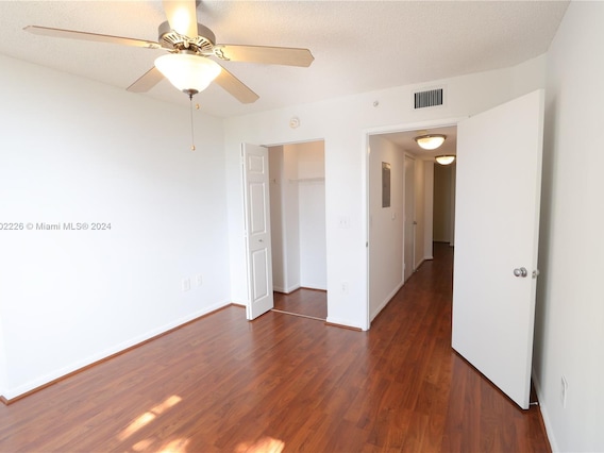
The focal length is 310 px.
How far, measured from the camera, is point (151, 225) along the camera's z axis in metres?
3.17

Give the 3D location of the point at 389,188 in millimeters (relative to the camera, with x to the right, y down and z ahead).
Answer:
(1156, -496, 3968)

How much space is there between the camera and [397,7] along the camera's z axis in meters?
1.61

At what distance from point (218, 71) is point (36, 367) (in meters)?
2.59

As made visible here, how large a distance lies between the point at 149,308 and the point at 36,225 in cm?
123

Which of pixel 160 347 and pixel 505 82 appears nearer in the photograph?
pixel 505 82

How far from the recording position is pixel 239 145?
372 centimetres

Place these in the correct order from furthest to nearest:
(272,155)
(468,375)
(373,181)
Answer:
(272,155)
(373,181)
(468,375)

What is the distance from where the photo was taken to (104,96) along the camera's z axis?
2745 mm

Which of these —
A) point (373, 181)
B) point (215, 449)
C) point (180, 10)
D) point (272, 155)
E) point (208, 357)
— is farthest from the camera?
point (272, 155)

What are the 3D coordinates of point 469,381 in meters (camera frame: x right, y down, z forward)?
(1.26, 1.16, 2.25)

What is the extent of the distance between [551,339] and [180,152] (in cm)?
359

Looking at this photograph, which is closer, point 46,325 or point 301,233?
point 46,325

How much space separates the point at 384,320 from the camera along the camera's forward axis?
3424 mm

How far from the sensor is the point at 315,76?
2528 mm

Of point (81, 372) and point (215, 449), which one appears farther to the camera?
point (81, 372)

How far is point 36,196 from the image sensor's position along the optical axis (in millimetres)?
2388

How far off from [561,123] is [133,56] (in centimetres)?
278

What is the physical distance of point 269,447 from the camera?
175 centimetres

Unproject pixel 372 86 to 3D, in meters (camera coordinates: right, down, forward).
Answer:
(0.65, -1.28, 2.77)

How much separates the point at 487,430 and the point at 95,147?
11.7 ft

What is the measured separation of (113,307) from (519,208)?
3.37m

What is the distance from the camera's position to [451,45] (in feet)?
6.59
